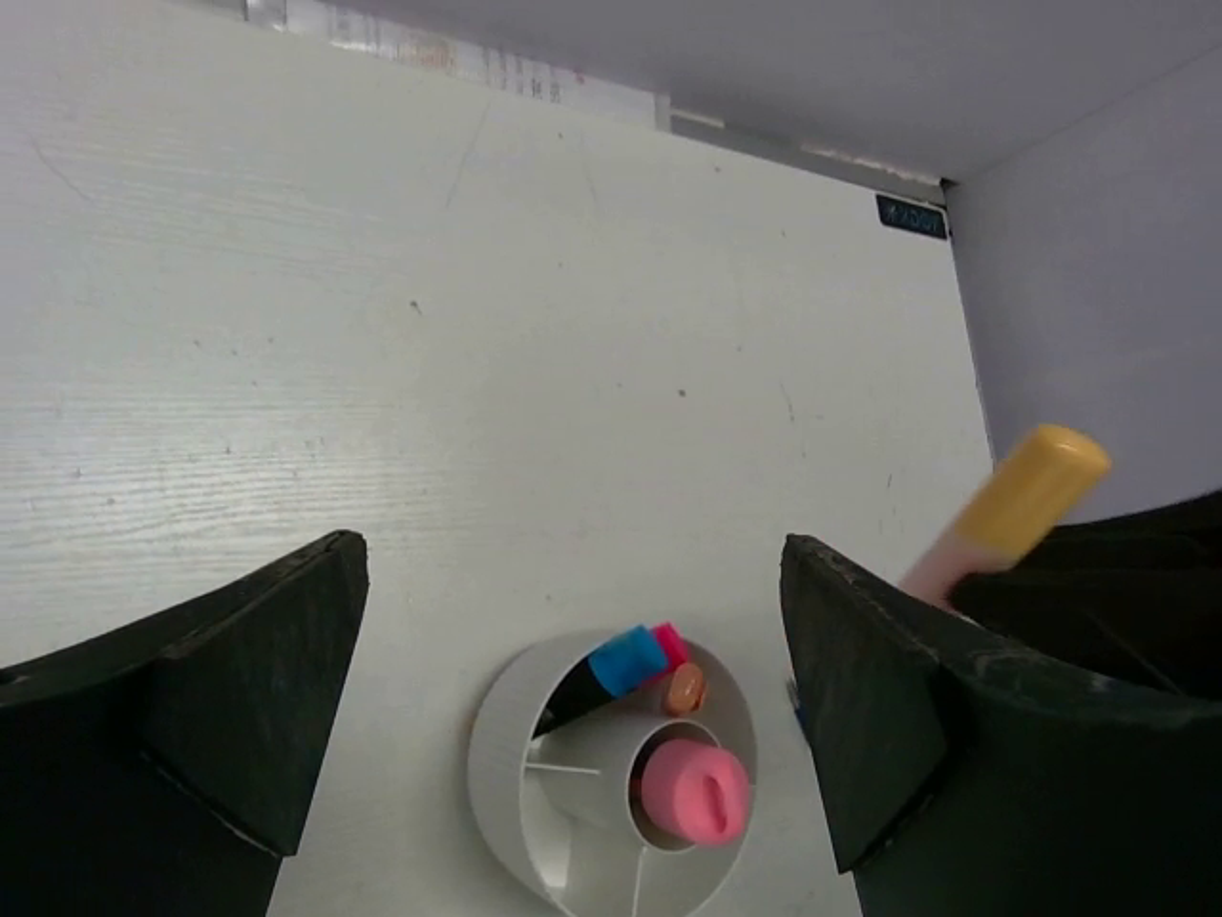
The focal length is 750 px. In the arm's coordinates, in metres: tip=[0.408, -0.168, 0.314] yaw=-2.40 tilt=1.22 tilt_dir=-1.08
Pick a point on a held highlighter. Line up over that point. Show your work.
Held highlighter: pixel (1012, 505)
Where the gripper would land: (282, 619)
Error right in the image ≈ 0.141 m
Error up in the image ≈ 0.022 m
Image right, in the arm's axes = (cos(yaw), sin(yaw)) = (cos(-2.40), sin(-2.40)) = (-0.737, -0.675)
Image up, in the arm's axes = (-sin(yaw), cos(yaw)) = (0.675, -0.737)
Move = error right × image right + error up × image up = 0.141 × (-0.737, -0.675) + 0.022 × (0.675, -0.737) = (-0.089, -0.111) m
Goal = tip + move = (0.408, -0.168) + (-0.089, -0.111) = (0.319, -0.279) m
Distance to move = √((-0.089)² + (-0.111)²) = 0.142 m
Already lined up (within 0.02 m)? 0.142 ≥ 0.02, so no
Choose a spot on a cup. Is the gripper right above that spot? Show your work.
Cup: pixel (501, 734)
Where the gripper would land: (282, 619)
Error right in the image ≈ 0.099 m
Error up in the image ≈ -0.057 m
Image right, in the arm's axes = (cos(yaw), sin(yaw)) = (cos(-2.40), sin(-2.40)) = (-0.737, -0.675)
Image up, in the arm's axes = (-sin(yaw), cos(yaw)) = (0.675, -0.737)
Move = error right × image right + error up × image up = 0.099 × (-0.737, -0.675) + (-0.057) × (0.675, -0.737) = (-0.111, -0.025) m
Goal = tip + move = (0.408, -0.168) + (-0.111, -0.025) = (0.297, -0.193) m
Distance to move = √((-0.111)² + (-0.025)²) = 0.114 m
Lined up (within 0.02 m)? 0.114 ≥ 0.02, so no
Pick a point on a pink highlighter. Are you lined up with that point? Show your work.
Pink highlighter: pixel (692, 791)
Where the gripper would land: (282, 619)
Error right in the image ≈ 0.151 m
Error up in the image ≈ -0.077 m
Image right, in the arm's axes = (cos(yaw), sin(yaw)) = (cos(-2.40), sin(-2.40)) = (-0.737, -0.675)
Image up, in the arm's axes = (-sin(yaw), cos(yaw)) = (0.675, -0.737)
Move = error right × image right + error up × image up = 0.151 × (-0.737, -0.675) + (-0.077) × (0.675, -0.737) = (-0.163, -0.045) m
Goal = tip + move = (0.408, -0.168) + (-0.163, -0.045) = (0.245, -0.213) m
Distance to move = √((-0.163)² + (-0.045)²) = 0.169 m
Lined up (within 0.02 m)? 0.169 ≥ 0.02, so no
